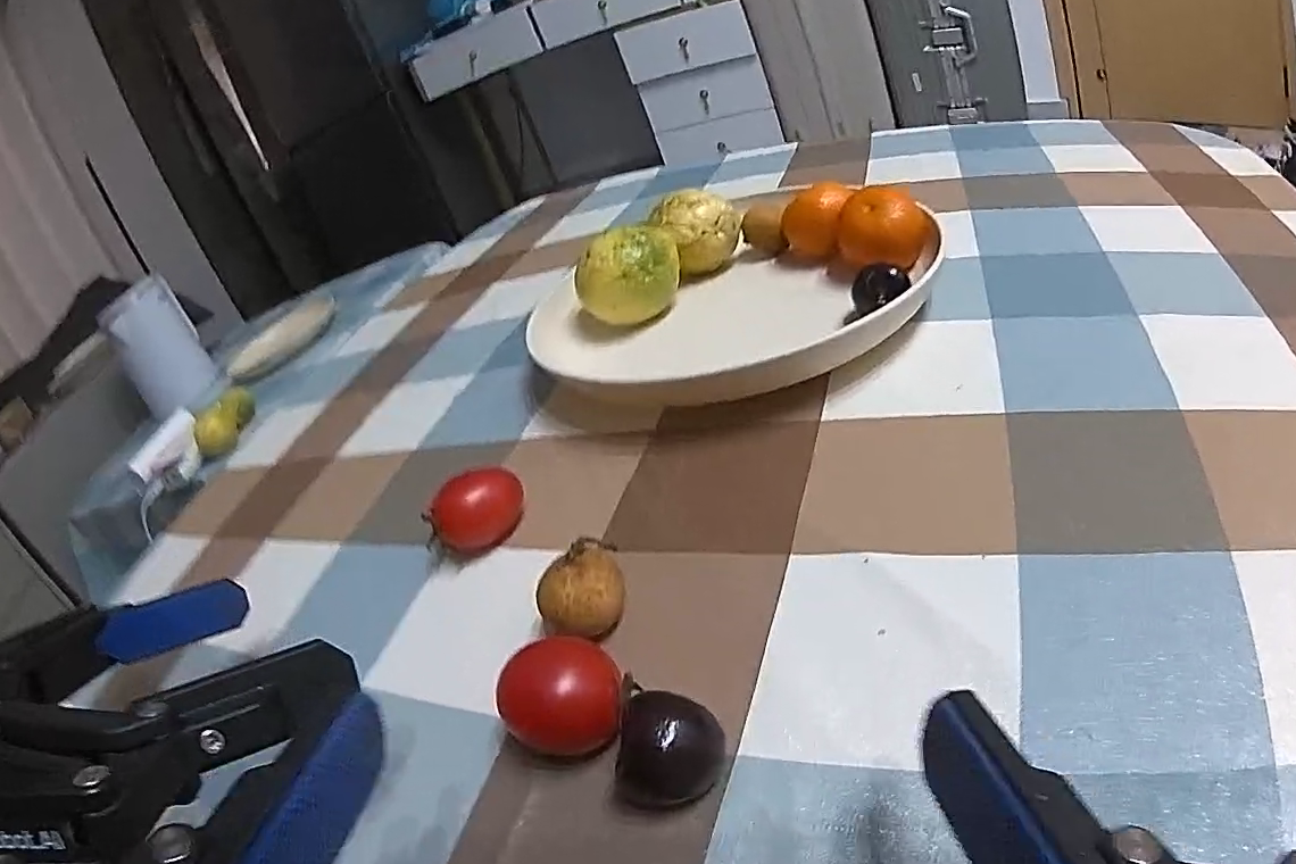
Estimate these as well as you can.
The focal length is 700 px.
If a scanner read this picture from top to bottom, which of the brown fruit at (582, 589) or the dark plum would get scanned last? the dark plum
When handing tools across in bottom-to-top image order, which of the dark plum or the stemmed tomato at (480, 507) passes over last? the stemmed tomato
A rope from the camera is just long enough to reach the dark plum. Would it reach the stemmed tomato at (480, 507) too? no
